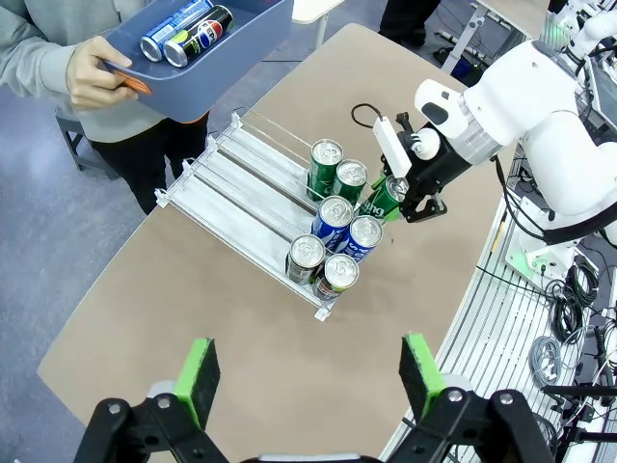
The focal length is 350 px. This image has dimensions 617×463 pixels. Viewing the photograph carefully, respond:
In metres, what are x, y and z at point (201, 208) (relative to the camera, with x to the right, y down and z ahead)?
(-0.202, -0.046, 0.625)

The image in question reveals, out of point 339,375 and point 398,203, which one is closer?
point 398,203

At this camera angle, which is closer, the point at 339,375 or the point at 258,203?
the point at 339,375

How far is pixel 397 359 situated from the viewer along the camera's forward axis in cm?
58.6

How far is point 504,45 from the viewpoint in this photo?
6.704 feet

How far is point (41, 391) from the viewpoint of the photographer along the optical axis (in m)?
1.117

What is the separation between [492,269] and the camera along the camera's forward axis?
833mm

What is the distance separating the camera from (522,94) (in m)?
0.309

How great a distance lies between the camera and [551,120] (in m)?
0.319

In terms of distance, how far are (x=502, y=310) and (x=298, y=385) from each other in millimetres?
584

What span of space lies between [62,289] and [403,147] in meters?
1.608

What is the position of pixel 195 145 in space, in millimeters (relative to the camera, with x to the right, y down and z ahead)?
(-352, -271, 1001)

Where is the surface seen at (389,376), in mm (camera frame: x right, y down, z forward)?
(142, 255, 573)

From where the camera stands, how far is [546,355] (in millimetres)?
759

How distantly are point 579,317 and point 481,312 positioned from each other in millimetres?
390

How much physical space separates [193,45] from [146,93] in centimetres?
11.0

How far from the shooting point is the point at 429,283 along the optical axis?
25.45 inches

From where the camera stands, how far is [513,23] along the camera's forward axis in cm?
116.2

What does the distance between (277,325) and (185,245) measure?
0.218 metres

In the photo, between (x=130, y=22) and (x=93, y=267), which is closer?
(x=130, y=22)

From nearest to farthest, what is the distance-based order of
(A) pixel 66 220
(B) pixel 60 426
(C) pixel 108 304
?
(C) pixel 108 304, (B) pixel 60 426, (A) pixel 66 220

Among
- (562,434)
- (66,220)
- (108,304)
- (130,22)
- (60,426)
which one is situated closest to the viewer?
(130,22)

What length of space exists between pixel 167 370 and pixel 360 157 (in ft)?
1.846
